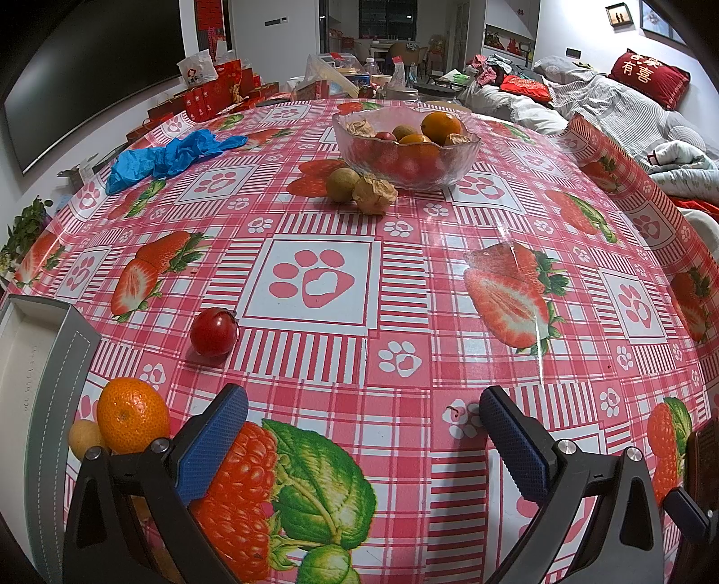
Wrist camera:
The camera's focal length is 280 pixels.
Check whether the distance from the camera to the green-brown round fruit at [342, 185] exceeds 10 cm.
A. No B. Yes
B
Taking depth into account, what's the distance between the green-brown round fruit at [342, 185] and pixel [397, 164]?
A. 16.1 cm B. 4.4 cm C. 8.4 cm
B
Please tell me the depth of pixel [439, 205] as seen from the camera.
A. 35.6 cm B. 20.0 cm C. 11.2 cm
B
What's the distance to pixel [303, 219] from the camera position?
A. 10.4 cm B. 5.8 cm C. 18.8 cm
C
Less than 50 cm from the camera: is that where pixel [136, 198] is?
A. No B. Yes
B
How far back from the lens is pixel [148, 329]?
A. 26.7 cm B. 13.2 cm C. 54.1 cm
B
